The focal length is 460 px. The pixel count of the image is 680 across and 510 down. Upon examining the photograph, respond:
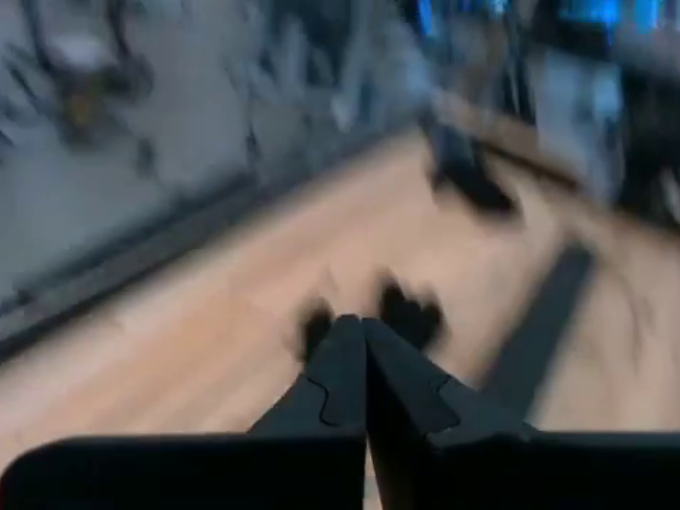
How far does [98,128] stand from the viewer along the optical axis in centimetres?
237.0

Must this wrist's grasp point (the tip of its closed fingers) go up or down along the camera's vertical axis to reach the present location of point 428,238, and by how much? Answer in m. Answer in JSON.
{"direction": "up", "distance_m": 0.039}

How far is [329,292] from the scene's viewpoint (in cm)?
45.5

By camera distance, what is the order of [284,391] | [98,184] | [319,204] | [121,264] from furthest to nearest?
1. [98,184]
2. [319,204]
3. [121,264]
4. [284,391]

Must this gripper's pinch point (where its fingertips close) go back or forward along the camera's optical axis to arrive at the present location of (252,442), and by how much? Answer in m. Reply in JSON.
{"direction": "back", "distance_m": 0.076}

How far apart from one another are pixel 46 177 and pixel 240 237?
1964mm

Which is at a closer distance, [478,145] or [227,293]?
[227,293]

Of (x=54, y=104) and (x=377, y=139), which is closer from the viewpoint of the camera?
(x=377, y=139)

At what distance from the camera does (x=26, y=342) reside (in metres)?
0.36

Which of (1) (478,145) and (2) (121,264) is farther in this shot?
(1) (478,145)

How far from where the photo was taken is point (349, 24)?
199.0 centimetres

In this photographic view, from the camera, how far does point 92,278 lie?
0.41 m

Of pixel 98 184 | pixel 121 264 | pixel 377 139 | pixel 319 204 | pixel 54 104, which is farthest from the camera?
pixel 54 104

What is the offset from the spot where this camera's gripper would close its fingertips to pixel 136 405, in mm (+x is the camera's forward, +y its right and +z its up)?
(227, -159, -93)

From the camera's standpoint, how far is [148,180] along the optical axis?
210.0cm

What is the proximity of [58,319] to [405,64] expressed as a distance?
1.94m

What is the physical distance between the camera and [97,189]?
2000 millimetres

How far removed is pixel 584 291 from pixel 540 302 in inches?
2.43

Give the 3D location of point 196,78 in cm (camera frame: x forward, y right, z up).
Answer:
(271.4, -86.2, 105.4)

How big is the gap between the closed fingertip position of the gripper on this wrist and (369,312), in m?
0.34

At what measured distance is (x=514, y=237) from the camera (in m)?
0.57

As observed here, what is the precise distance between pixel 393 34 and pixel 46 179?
1.68m

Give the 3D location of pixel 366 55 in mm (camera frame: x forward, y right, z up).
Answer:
(2045, 114, 882)

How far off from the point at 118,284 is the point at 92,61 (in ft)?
8.57

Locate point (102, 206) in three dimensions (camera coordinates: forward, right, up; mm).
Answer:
(1916, -1014, 208)

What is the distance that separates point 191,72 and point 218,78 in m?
0.16

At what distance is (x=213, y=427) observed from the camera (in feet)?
1.10
